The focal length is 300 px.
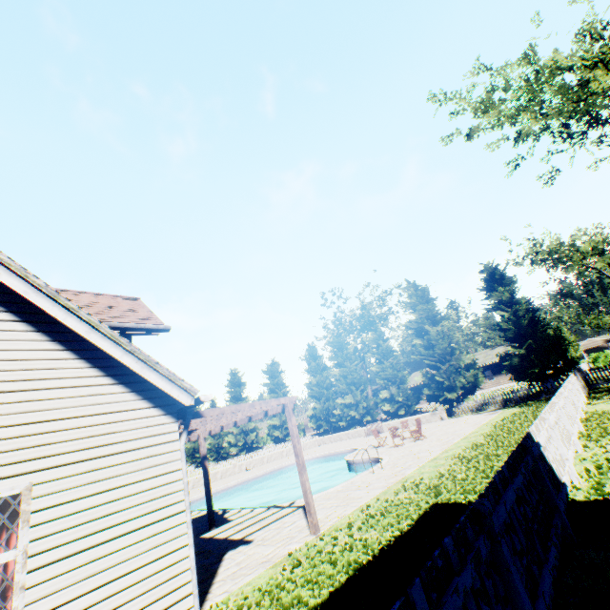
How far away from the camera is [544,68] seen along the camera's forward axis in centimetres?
1669

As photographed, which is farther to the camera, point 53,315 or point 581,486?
point 581,486

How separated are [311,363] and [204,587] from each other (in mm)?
33123

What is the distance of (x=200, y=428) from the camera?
9539mm

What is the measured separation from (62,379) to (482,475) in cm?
1013

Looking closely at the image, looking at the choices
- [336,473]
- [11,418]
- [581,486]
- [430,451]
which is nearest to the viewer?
[11,418]

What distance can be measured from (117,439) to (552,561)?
6253 millimetres

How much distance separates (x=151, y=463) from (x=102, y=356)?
207 cm

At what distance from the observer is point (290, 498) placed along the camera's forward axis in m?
23.7

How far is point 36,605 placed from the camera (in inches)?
150

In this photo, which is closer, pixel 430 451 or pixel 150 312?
pixel 150 312

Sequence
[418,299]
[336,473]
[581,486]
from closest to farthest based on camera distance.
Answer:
1. [581,486]
2. [336,473]
3. [418,299]

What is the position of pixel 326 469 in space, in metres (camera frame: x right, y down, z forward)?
(1.71, 13.13, 24.36)

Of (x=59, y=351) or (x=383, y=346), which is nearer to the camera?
(x=59, y=351)

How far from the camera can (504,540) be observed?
2.82m

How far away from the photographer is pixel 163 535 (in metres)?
5.00

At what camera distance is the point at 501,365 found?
43.7 meters

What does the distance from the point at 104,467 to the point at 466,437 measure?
15465 millimetres

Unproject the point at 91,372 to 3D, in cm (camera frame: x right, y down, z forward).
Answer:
(-369, 116, 525)

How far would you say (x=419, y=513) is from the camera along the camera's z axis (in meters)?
6.77

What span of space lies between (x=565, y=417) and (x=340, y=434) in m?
26.6

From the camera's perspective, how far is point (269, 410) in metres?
8.73

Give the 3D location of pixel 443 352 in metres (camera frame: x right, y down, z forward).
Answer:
(13.04, 4.44, 28.69)
